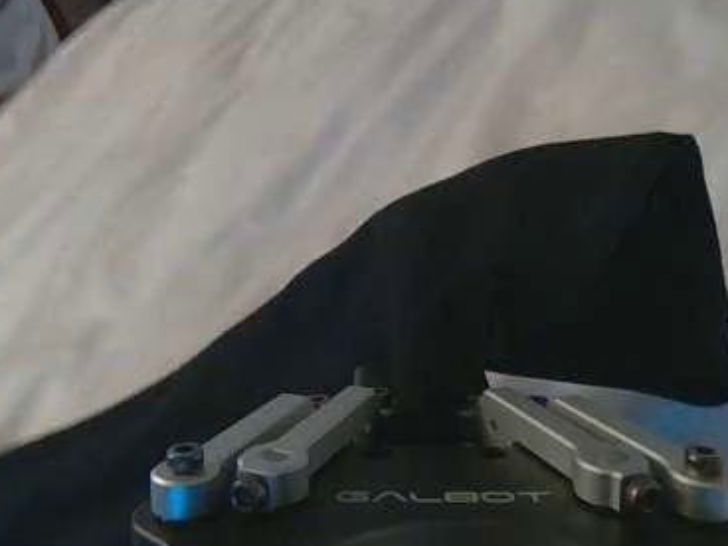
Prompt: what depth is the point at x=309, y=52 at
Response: The point at x=309, y=52 appears at a camera distance of 28.4 inches.

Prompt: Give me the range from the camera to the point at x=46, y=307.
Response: The depth of the point at x=46, y=307 is 22.4 inches.

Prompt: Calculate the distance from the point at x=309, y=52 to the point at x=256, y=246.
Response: From the point at x=309, y=52 to the point at x=256, y=246 it is 11.7 inches.

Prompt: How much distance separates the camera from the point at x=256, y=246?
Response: The point at x=256, y=246 is at a depth of 19.5 inches.

